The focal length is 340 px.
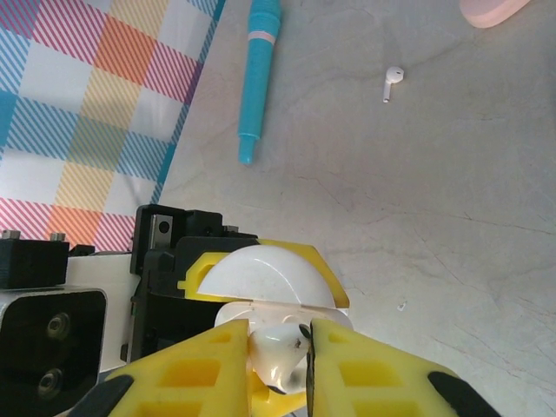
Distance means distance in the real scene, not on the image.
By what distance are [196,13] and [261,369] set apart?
28.10 inches

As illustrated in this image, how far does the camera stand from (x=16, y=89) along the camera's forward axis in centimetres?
53.1

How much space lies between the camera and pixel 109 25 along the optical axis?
1.880 feet

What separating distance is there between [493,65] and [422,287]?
0.617 ft

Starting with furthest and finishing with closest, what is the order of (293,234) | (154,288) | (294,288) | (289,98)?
1. (289,98)
2. (293,234)
3. (154,288)
4. (294,288)

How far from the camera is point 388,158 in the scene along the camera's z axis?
325 mm

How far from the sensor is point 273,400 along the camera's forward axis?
0.118 meters

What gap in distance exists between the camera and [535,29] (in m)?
0.254

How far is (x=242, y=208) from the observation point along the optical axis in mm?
476

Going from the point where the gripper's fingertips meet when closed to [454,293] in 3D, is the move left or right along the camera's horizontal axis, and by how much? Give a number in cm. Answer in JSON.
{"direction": "right", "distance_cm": 14.0}

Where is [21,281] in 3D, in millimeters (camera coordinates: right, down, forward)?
(-83, 24, 112)

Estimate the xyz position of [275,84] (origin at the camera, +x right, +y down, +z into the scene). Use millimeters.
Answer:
(3, -172, 469)

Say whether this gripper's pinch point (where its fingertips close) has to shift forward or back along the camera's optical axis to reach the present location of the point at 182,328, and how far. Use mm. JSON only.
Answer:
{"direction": "forward", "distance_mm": 66}

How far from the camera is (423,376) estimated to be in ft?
0.202

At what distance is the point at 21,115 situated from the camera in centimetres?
54.5

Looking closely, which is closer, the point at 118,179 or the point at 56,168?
the point at 56,168

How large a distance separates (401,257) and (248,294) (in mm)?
232

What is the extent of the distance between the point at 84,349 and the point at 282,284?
0.254ft

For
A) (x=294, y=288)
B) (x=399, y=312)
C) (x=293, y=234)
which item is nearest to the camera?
(x=294, y=288)

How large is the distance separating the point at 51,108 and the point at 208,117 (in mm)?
262

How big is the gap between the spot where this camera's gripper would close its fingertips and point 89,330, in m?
0.075

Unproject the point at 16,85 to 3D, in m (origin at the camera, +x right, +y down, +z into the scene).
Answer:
(-0.403, -0.194, 0.529)

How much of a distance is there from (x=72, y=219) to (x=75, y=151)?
5.24 inches

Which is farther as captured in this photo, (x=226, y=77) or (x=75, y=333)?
(x=226, y=77)

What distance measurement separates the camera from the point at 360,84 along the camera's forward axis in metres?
0.364

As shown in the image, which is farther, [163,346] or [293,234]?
[293,234]

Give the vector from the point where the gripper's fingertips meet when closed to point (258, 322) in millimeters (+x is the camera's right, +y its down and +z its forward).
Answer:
(-6, -3, 4)
